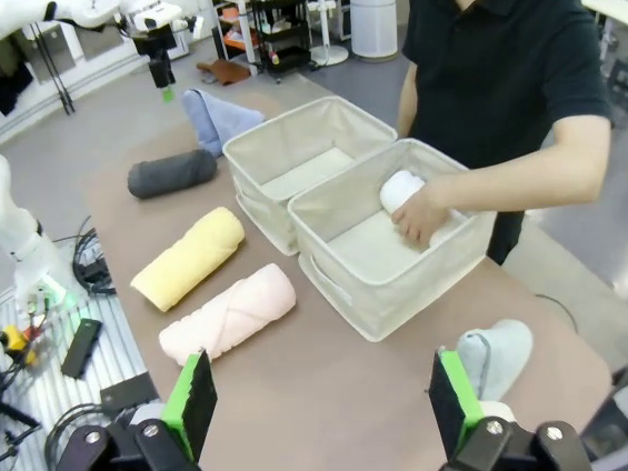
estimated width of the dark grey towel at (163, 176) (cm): 7
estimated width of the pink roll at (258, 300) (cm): 8
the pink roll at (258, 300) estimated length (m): 0.21
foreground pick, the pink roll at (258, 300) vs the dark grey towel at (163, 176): pink roll
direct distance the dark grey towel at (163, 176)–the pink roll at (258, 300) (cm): 43
